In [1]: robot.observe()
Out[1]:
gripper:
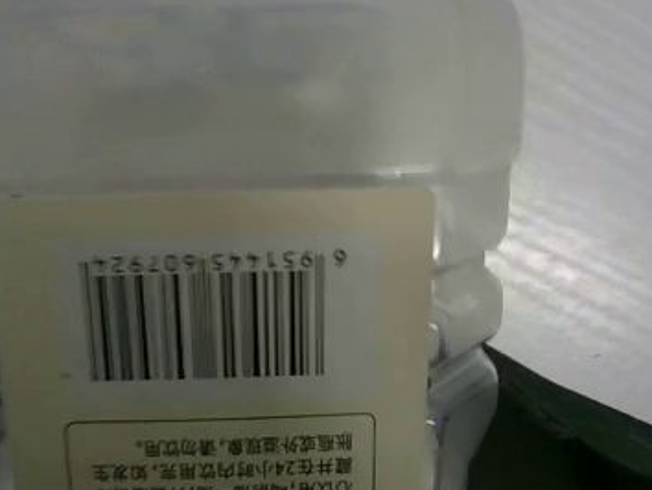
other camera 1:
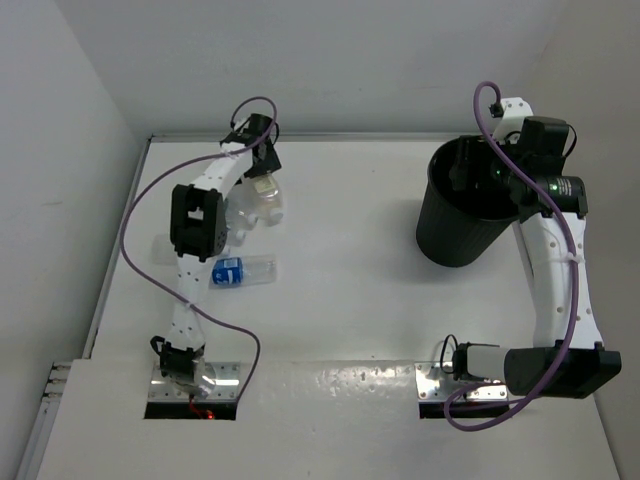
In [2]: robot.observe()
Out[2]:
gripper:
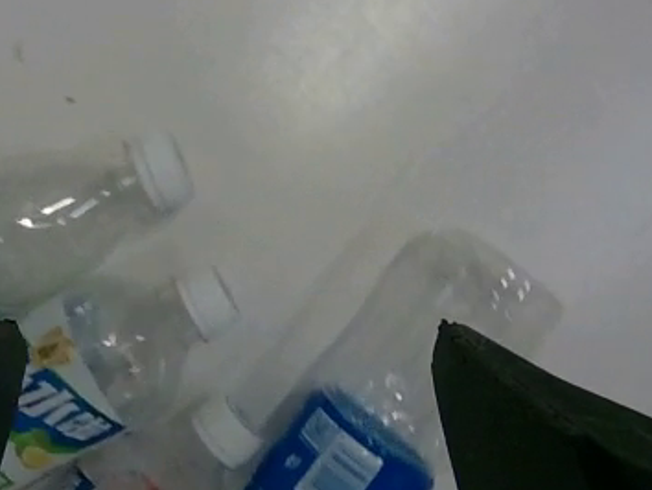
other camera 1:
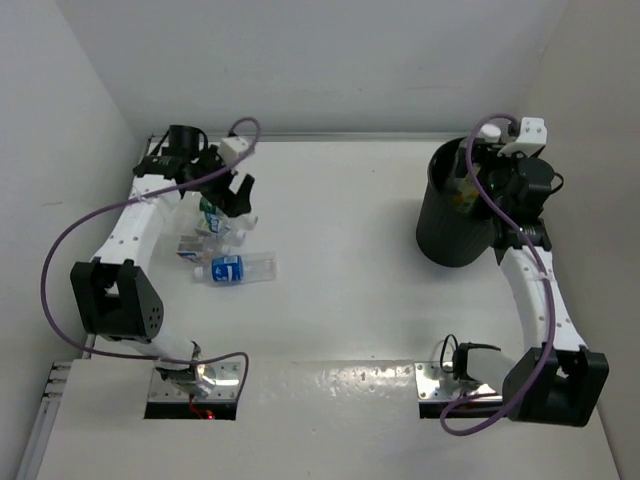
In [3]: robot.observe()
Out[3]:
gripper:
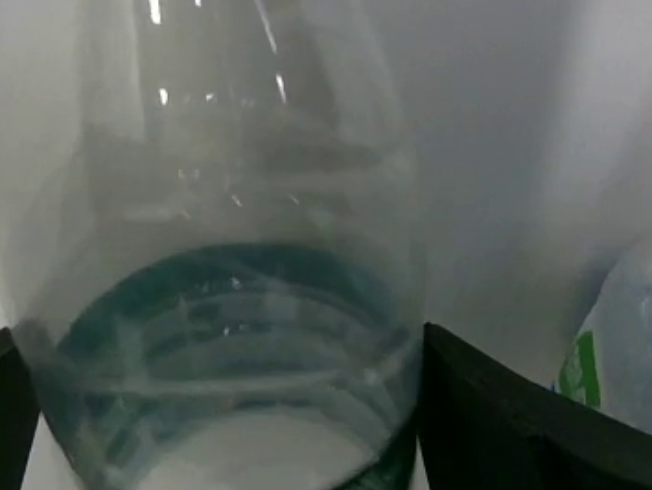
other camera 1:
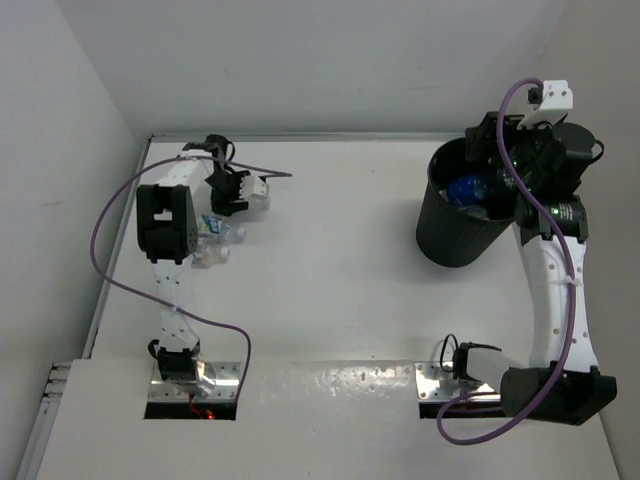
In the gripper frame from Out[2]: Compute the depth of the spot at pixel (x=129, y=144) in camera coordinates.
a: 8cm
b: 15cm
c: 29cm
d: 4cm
c

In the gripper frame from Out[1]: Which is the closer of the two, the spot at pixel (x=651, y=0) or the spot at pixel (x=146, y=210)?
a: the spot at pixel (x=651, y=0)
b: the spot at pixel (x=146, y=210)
b

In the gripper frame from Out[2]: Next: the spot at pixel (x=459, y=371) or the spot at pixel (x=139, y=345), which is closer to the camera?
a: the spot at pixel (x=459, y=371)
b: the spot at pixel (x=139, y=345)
a

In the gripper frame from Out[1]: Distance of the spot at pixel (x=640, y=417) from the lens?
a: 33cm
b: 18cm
b

